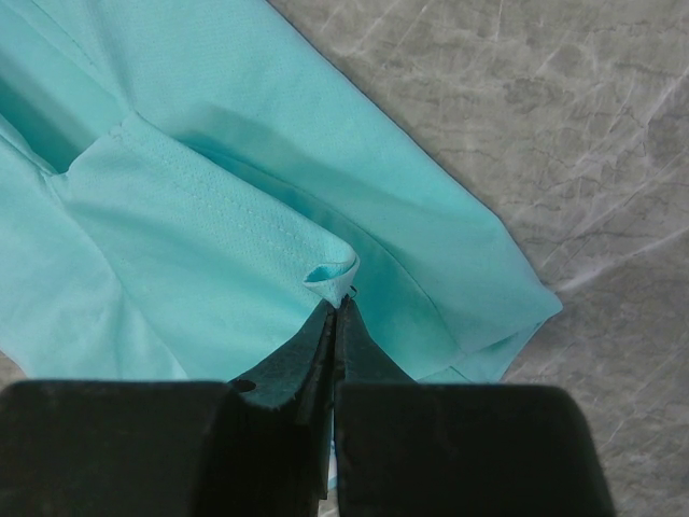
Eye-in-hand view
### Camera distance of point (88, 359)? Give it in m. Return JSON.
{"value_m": 0.238}

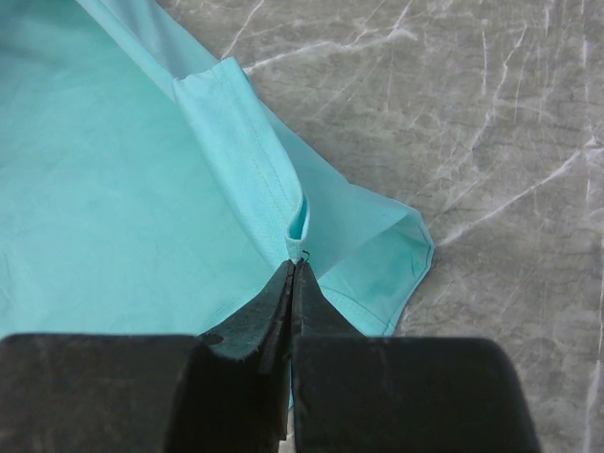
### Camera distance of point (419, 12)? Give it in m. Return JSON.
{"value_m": 0.310}

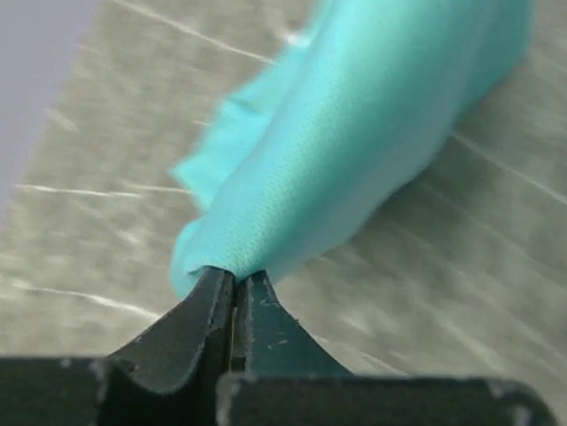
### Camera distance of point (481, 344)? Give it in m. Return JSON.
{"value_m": 0.338}

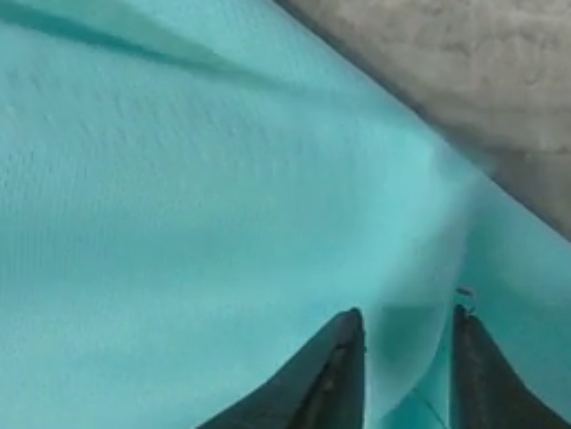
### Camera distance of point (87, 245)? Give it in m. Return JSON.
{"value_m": 0.190}

